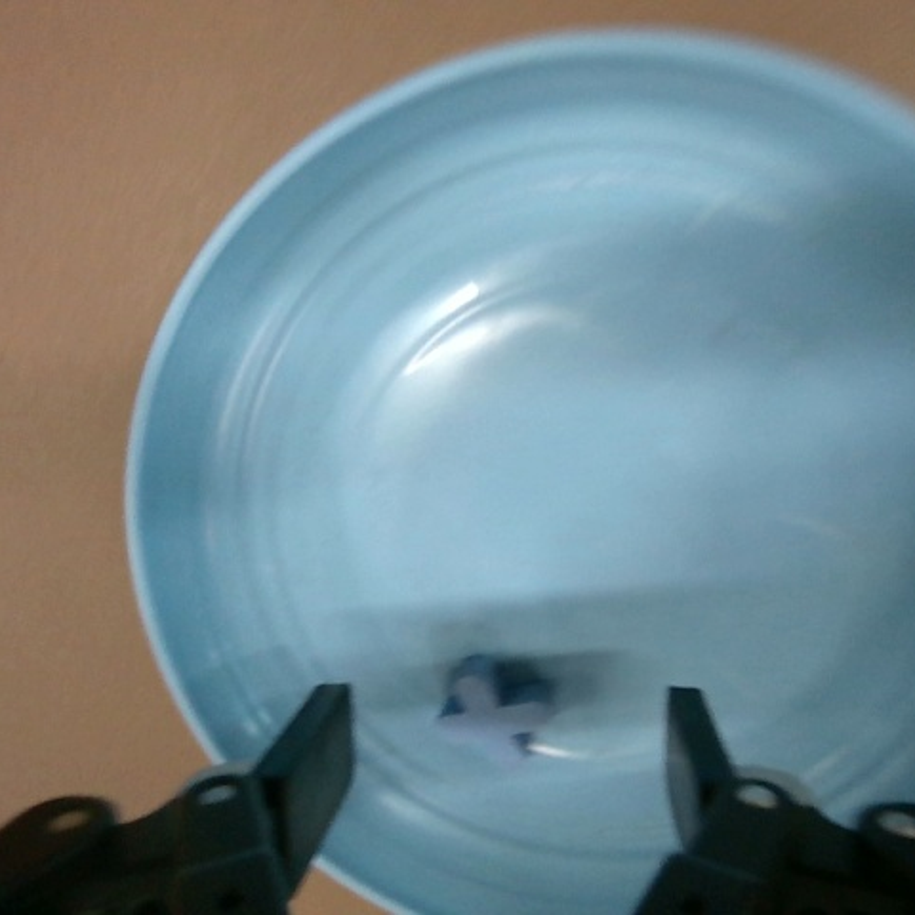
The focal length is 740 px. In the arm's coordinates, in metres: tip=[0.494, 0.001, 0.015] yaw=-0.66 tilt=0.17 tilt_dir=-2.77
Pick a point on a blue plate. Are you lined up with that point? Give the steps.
Blue plate: at (281, 384)
Where the gripper would land: (514, 714)
Offset right in the picture ≈ -0.049 m
Offset up in the picture ≈ 0.080 m
Picture right, in the arm's axes = (cos(yaw), sin(yaw)) = (cos(-0.66), sin(-0.66)) = (0.790, -0.613)
Picture up, in the arm's axes = (-sin(yaw), cos(yaw)) = (0.613, 0.790)
Move = offset right × picture right + offset up × picture up = -0.049 × (0.790, -0.613) + 0.080 × (0.613, 0.790) = (0.010, 0.093) m
New position = tip + move = (0.494, 0.001) + (0.010, 0.093) = (0.504, 0.094) m
Length of the move = √(0.010² + 0.093²) = 0.094 m
Lined up (within 0.02 m)? 0.094 ≥ 0.02, so no
